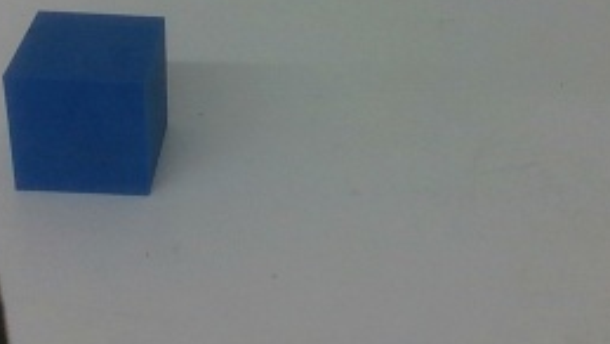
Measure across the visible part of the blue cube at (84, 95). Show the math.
Real span ≈ 6.8 cm
Edges: (81, 189), (88, 15)
Span in the image = √((88 − 81)² + (189 − 15)²) = 174 px
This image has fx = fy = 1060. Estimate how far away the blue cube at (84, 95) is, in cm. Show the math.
Depth = focal length × real span / span in the image = 1060 × 6.8 / 174 = 41.4 cm
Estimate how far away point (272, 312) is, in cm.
36.1
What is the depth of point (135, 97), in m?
0.387
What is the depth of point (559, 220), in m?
0.407
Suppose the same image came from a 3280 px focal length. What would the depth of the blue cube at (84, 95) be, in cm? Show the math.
Depth = focal length × real span / span in the image = 3280 × 6.8 / 174 = 128.2 cm
